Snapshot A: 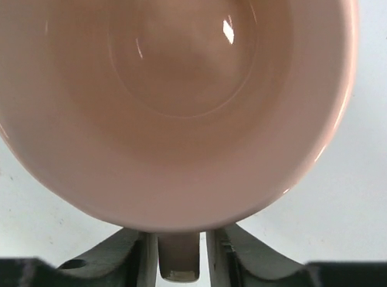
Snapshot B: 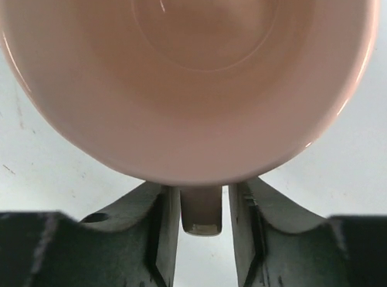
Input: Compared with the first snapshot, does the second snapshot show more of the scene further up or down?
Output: Down
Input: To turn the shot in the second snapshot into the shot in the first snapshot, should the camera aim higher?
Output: Yes
